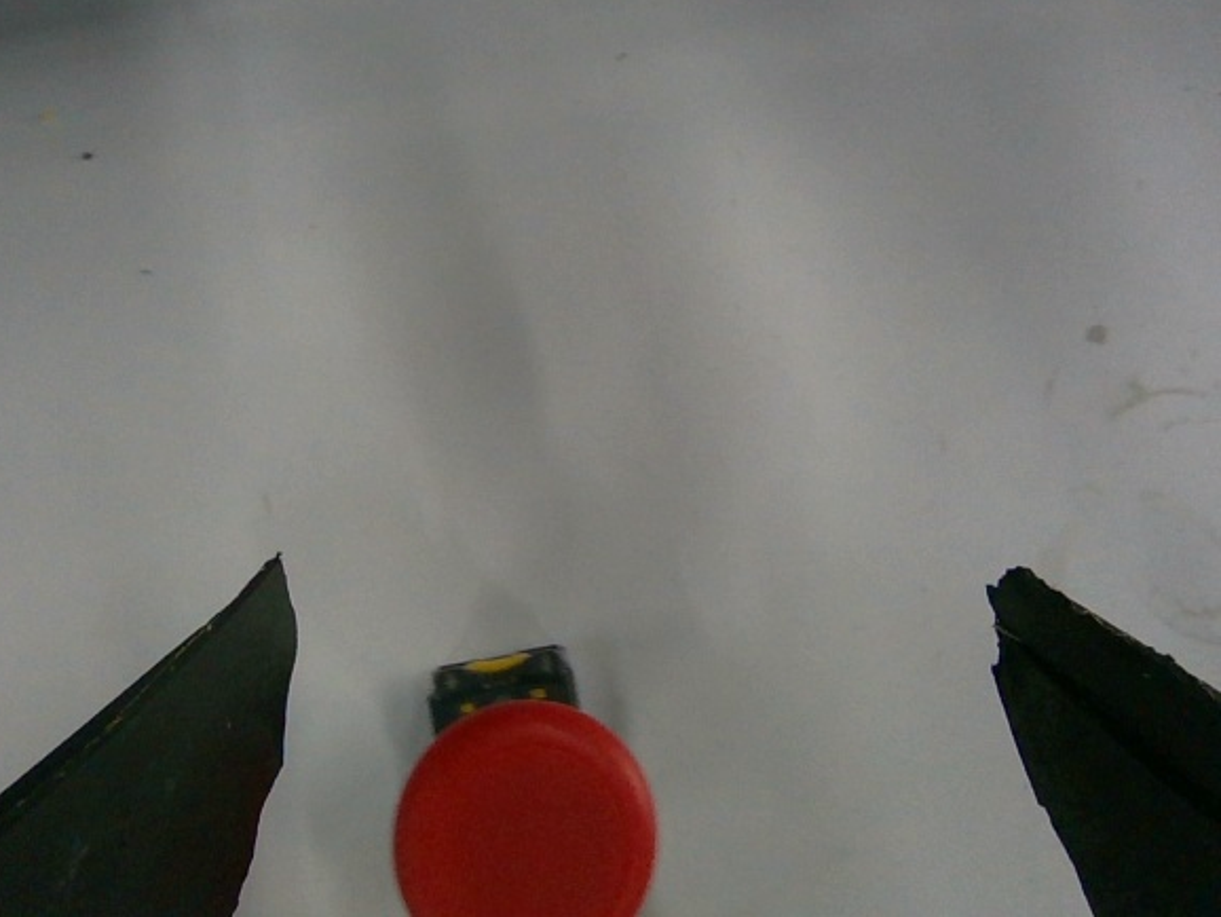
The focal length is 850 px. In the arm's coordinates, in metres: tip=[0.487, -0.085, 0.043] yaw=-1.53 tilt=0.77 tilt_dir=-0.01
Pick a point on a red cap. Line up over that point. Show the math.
Red cap: at (529, 814)
Going straight down, the gripper lands at: (588, 619)
Error right in the picture ≈ -0.013 m
Error up in the picture ≈ -0.026 m
Picture right, in the arm's axes = (cos(yaw), sin(yaw)) = (cos(-1.53), sin(-1.53)) = (0.041, -0.999)
Picture up, in the arm's axes = (-sin(yaw), cos(yaw)) = (0.999, 0.041)
Move = error right * picture right + error up * picture up = -0.013 * (0.041, -0.999) + (-0.026) * (0.999, 0.041) = (-0.027, 0.012) m
New position = tip + move = (0.487, -0.085) + (-0.027, 0.012) = (0.460, -0.073) m
Length of the move = sqrt((-0.027)^2 + 0.012^2) = 0.030 m
Already lined up (within 0.02 m)? 0.030 >= 0.02, so no
